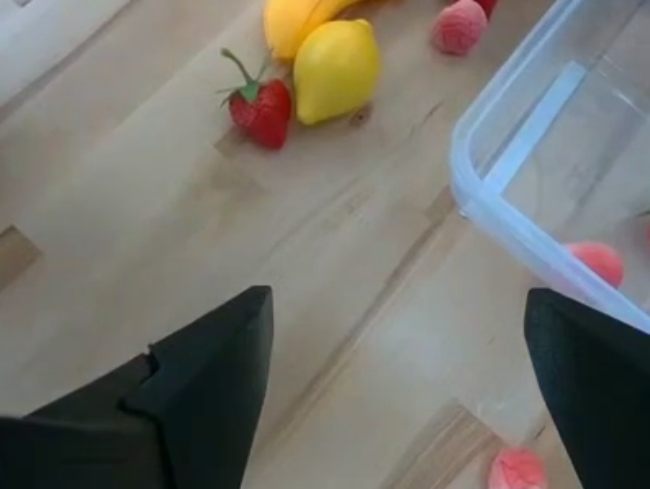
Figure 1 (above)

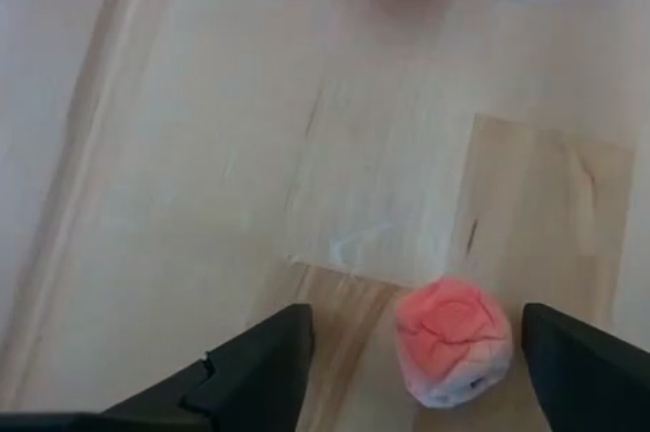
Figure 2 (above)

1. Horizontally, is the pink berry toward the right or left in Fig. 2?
right
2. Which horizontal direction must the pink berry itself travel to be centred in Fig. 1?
left
